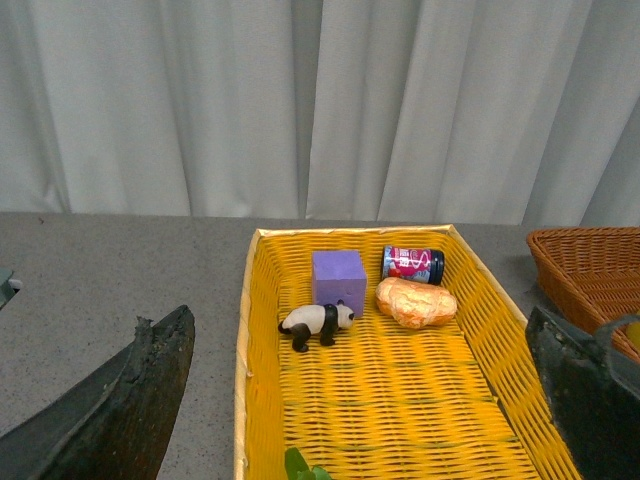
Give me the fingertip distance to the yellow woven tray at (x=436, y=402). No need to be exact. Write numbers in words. thirty-four centimetres
